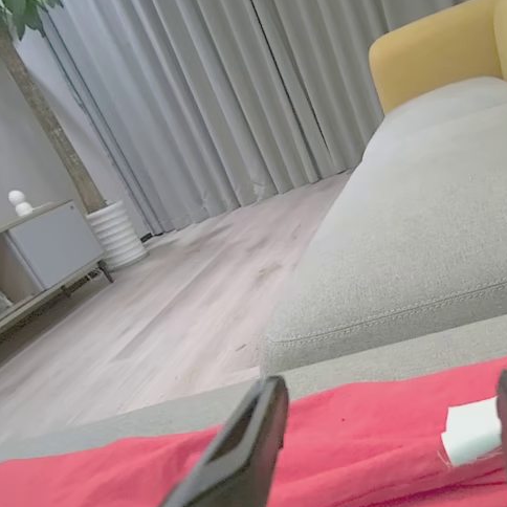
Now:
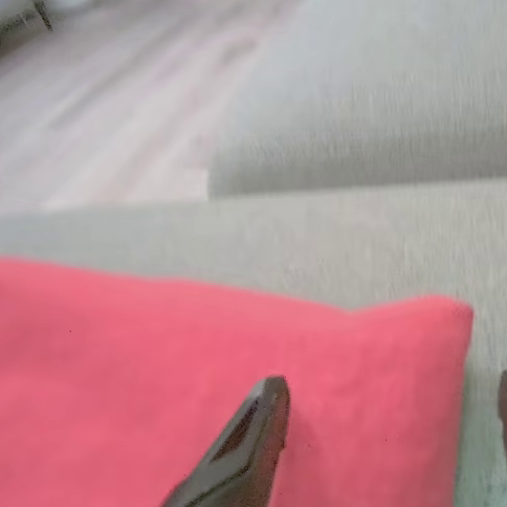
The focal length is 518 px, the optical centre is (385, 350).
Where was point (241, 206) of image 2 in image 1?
[290, 373]
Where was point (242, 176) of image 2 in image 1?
[286, 360]
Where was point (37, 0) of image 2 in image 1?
[100, 261]
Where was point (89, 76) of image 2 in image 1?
[147, 312]
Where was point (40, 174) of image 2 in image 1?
[112, 396]
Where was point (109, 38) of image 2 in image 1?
[160, 280]
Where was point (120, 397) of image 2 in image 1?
hidden
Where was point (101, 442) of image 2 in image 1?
hidden
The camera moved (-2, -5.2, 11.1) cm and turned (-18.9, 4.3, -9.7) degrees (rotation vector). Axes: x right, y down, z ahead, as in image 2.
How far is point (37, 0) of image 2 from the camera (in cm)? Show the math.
In image 1: (100, 261)
Lens distortion: too large to triangulate
Estimated depth ≈ 229.2 cm
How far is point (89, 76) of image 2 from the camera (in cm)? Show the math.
In image 1: (147, 312)
Lens distortion: small
Corrected for the turn = (147, 312) rotated by (18.9, -4.3, 9.7) degrees = (98, 73)
Disparity in x = 98 - 89 = 9 px, too small to triangulate
Estimated depth ≈ 174.7 cm
